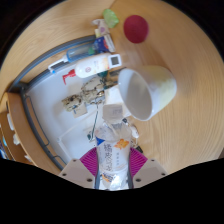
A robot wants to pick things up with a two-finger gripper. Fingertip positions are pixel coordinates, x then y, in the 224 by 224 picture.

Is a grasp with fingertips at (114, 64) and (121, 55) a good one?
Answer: No

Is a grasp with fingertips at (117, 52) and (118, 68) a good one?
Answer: Yes

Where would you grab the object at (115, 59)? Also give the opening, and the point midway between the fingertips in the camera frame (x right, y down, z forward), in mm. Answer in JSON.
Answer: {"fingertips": [[115, 50], [118, 69]], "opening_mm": 69, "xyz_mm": [16, -166, 248]}

